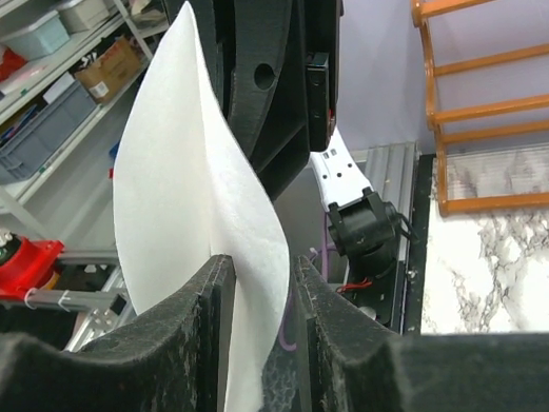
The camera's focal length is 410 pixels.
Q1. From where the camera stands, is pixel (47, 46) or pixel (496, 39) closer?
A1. Pixel (496, 39)

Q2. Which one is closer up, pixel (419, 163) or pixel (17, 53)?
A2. Pixel (419, 163)

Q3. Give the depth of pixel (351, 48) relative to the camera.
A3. Around 69.2 centimeters

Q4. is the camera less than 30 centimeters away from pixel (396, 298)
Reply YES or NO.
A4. NO

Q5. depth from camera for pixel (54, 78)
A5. Around 206.4 centimeters

